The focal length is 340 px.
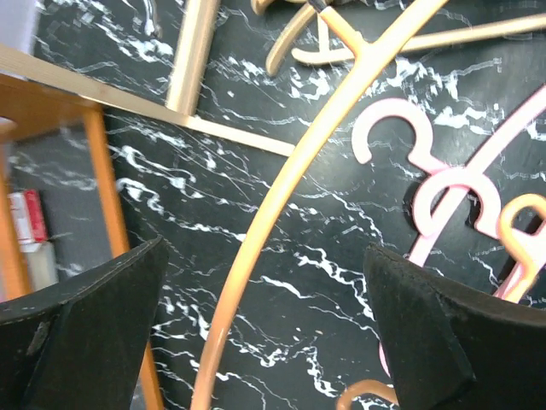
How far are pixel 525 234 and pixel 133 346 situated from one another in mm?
351

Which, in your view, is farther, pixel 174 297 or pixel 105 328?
pixel 174 297

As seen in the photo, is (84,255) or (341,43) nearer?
(341,43)

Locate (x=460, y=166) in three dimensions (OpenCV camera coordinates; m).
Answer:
(0.195, -0.041, 0.334)

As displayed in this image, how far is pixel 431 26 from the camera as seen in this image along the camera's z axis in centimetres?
32.9

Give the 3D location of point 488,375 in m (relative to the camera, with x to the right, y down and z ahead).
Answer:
(0.043, 0.033, 0.065)

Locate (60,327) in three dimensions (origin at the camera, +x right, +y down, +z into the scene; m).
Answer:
(-0.047, 0.027, 0.075)

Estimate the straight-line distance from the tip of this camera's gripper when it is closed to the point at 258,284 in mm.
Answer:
256

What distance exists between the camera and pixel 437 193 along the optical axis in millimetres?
340

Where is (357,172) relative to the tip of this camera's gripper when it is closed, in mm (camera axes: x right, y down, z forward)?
(98, -55, 209)

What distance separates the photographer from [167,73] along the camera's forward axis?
39.7 cm

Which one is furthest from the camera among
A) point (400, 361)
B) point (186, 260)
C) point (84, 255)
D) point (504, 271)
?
point (84, 255)

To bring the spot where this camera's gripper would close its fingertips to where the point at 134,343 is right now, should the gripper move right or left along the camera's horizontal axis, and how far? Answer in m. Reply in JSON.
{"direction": "left", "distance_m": 0.044}

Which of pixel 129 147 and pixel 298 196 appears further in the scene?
pixel 129 147

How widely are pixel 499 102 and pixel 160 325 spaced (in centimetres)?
45.6

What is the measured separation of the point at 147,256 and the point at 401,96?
0.311m

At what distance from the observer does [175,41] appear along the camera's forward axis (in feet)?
1.284

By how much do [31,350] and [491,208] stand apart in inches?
14.23

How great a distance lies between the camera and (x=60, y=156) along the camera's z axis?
43.7 centimetres

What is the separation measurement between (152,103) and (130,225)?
18.4 cm

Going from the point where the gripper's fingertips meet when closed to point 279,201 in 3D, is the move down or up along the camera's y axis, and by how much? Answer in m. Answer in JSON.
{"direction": "up", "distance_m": 0.021}

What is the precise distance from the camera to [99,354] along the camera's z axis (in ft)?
0.302

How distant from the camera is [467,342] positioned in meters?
0.071

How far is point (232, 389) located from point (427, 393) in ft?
1.254

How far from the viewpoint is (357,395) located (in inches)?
14.79

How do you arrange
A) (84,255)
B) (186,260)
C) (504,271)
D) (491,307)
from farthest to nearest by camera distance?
(84,255), (186,260), (504,271), (491,307)

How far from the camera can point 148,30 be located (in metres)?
0.397
